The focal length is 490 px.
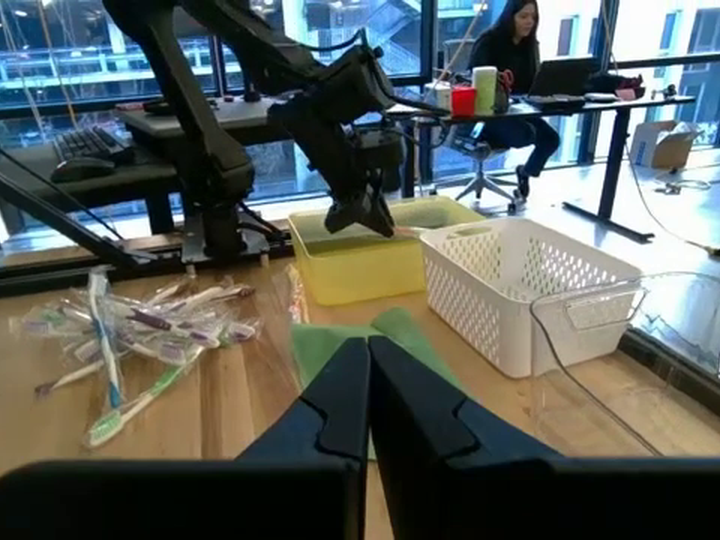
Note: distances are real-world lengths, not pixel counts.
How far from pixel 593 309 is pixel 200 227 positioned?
23.22 inches

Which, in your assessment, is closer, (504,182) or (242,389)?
(242,389)

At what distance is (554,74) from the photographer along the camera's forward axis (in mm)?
2665

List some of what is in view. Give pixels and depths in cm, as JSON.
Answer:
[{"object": "bin", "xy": [354, 269], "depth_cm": 57.5}, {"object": "desk", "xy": [621, 104], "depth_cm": 262.2}]

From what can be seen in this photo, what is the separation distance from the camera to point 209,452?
375mm

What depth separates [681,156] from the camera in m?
3.961

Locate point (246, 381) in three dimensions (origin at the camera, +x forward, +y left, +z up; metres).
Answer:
(0.456, 0.108, -0.106)

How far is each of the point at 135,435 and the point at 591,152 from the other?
13.933 ft

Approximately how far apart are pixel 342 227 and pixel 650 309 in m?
0.343

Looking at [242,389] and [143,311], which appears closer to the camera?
[242,389]

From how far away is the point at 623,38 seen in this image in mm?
4020

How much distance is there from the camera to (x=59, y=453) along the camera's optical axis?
1.219 feet

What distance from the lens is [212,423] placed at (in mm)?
404

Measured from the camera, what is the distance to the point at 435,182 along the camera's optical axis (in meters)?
3.648

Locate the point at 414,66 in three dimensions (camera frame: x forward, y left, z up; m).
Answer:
(3.541, -0.388, 1.465)

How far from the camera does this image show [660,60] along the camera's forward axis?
420.7cm

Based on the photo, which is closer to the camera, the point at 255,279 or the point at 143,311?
the point at 143,311

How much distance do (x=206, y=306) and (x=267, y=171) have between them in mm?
2955
